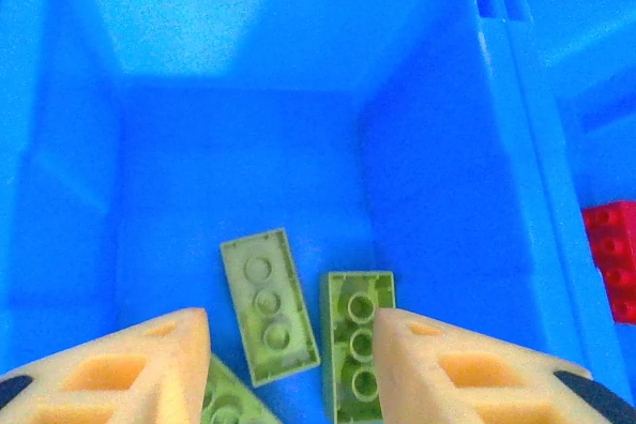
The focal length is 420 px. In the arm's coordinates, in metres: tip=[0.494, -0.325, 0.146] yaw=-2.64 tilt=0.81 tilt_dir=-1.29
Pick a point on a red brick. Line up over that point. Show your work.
Red brick: pixel (615, 257)
Going straight down, the gripper lands at: (237, 324)
Error right in the image ≈ 0.202 m
Error up in the image ≈ 0.031 m
Image right, in the arm's axes = (cos(yaw), sin(yaw)) = (cos(-2.64), sin(-2.64)) = (-0.877, -0.481)
Image up, in the arm's axes = (-sin(yaw), cos(yaw)) = (0.481, -0.877)
Move = error right × image right + error up × image up = 0.202 × (-0.877, -0.481) + 0.031 × (0.481, -0.877) = (-0.162, -0.124) m
Target = tip + move = (0.494, -0.325) + (-0.162, -0.124) = (0.332, -0.449) m
Length of the move = √((-0.162)² + (-0.124)²) = 0.204 m
Lined up already (within 0.02 m)? 0.204 ≥ 0.02, so no
